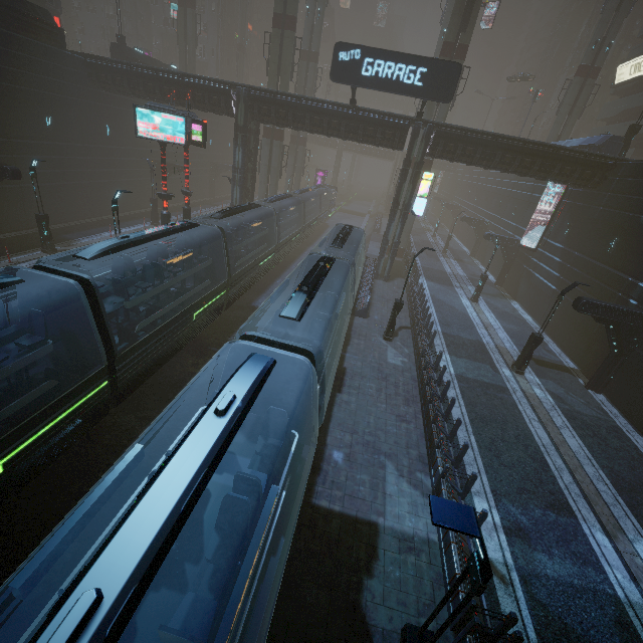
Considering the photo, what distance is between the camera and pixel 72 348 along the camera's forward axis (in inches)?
383

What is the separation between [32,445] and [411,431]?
38.8 ft

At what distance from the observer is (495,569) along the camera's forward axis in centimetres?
871

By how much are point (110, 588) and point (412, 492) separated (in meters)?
9.37

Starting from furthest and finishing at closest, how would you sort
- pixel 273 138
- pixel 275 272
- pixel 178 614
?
pixel 273 138 → pixel 275 272 → pixel 178 614

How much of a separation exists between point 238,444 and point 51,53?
3136 cm

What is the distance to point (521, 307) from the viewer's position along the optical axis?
28.9 meters

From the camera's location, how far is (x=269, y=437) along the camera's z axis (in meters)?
6.64

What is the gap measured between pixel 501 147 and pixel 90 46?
78.2 metres

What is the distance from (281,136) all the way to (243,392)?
1381 inches

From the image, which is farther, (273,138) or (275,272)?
(273,138)

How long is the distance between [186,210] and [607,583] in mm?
26347

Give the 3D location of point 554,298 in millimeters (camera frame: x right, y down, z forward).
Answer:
(17668, -1717, 24422)

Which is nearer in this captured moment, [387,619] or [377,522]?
[387,619]

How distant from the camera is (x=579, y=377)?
19.3 meters

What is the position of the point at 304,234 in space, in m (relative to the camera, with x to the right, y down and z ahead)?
(-1.78, -9.34, 34.56)

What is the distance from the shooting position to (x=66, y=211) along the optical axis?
26.6 metres

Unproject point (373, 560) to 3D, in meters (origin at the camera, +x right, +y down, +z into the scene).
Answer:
(1.34, 6.20, 8.35)

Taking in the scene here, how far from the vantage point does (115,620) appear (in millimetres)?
2748

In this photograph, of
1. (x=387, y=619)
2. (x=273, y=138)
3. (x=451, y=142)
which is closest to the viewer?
(x=387, y=619)

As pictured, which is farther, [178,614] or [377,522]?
[377,522]

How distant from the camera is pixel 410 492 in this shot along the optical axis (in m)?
10.3

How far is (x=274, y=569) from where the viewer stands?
5.87 m
